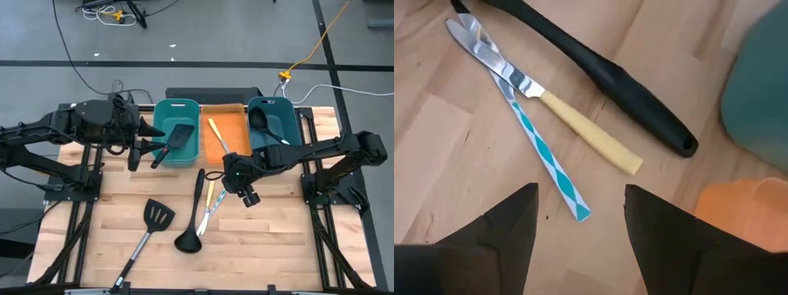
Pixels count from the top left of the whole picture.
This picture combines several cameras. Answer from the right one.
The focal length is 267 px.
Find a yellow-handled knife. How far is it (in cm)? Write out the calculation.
Pixel: (547, 101)
Edges: (446, 26), (637, 169)
Size in pixels = √((637 - 446)² + (169 - 26)²) = 239 px
Actual size ≈ 21.4 cm
Distance = focal length · actual size / size in pixels = 267 · 21.4 / 239 = 23.9 cm
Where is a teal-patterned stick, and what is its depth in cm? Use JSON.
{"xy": [545, 160], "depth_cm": 23.3}
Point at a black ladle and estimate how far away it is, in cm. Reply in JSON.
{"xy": [620, 78], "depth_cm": 23.4}
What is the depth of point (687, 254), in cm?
6.3
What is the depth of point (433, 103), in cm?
23.2
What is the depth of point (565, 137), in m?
0.246
